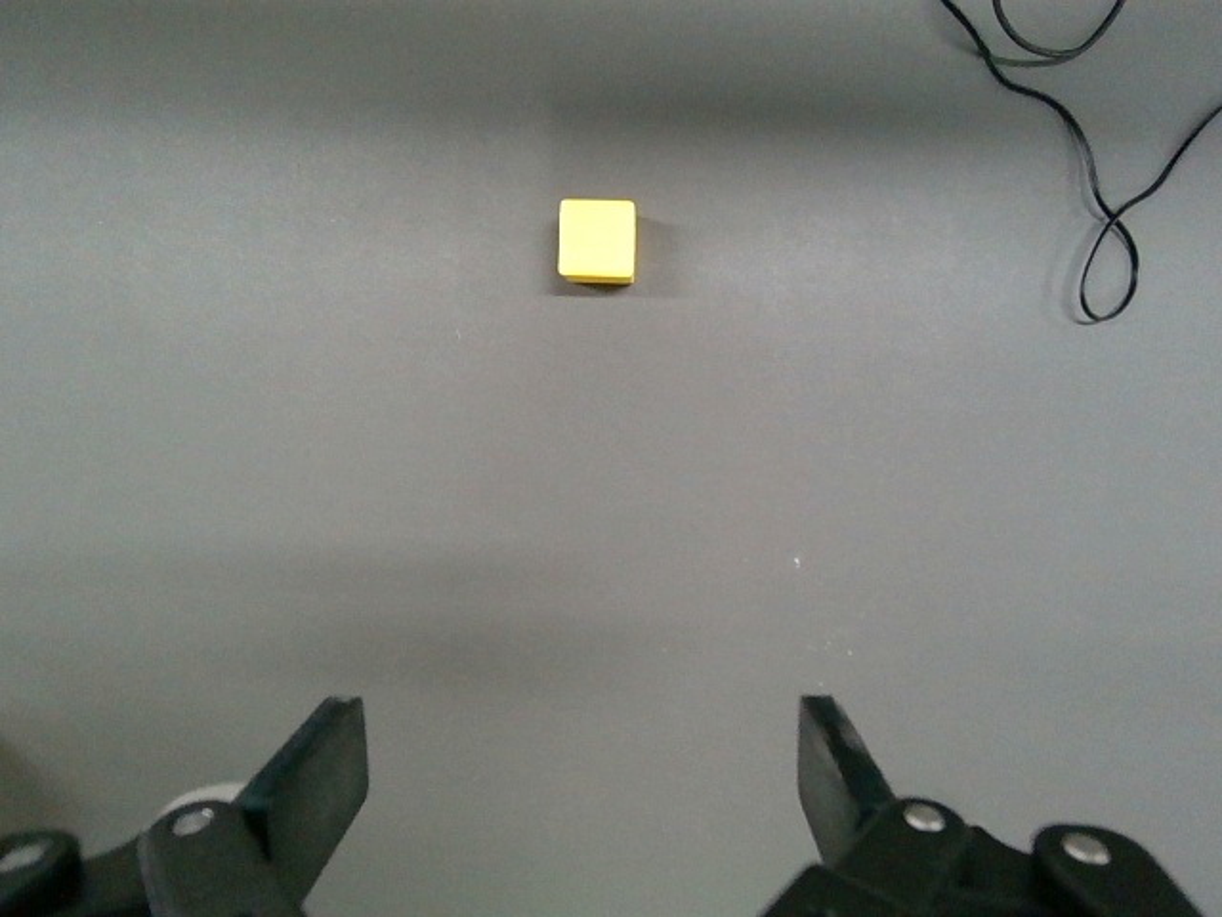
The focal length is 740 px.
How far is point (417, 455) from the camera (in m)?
0.57
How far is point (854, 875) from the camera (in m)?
0.09
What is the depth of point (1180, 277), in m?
0.52
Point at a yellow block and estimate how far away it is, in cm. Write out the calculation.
Pixel: (596, 228)
Edge pixels: (595, 283), (598, 201)
Apparent span = √((598 − 595)² + (283 − 201)²) = 82 px
Real span ≈ 5.4 cm
Distance = focal length × real span / apparent span = 740 × 5.4 / 82 = 48.7 cm
